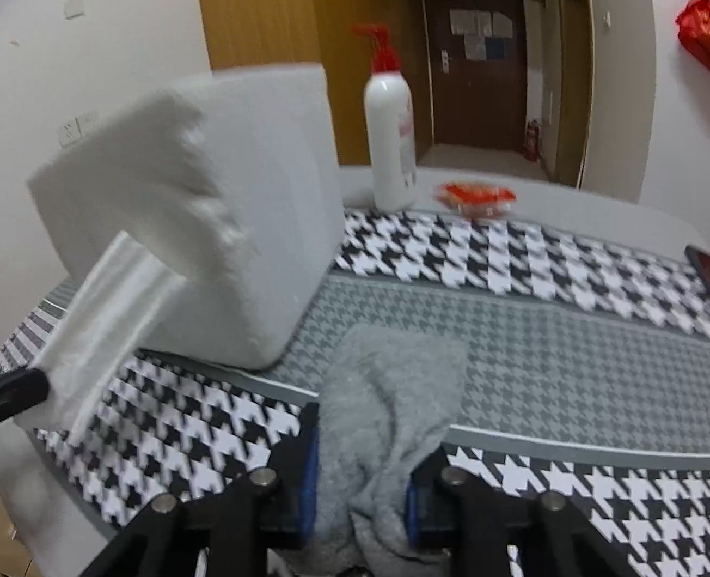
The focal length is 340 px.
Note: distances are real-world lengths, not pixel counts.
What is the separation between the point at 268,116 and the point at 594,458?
0.240 meters

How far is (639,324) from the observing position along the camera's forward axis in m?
0.178

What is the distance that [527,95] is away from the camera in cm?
269.6

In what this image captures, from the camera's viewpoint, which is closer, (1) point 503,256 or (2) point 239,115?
(2) point 239,115

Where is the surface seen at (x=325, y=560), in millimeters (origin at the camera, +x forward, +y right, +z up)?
(73, -9, -78)

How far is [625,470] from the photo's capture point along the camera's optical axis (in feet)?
0.343

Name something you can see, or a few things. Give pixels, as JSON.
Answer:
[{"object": "grey fuzzy sock", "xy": [389, 392]}]

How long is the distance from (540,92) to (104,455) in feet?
12.693

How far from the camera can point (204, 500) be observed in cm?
6.6

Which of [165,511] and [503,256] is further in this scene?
[503,256]

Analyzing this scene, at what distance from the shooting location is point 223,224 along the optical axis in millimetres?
135

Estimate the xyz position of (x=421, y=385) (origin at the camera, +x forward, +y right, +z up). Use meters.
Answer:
(0.084, 0.018, -0.025)

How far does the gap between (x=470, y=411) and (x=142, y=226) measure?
0.183 metres

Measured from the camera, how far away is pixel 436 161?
113.82 inches

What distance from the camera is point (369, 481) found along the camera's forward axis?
0.078m

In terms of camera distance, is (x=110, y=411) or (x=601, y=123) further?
(x=601, y=123)

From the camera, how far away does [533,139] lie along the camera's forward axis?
2828 millimetres

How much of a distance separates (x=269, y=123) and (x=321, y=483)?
165 mm
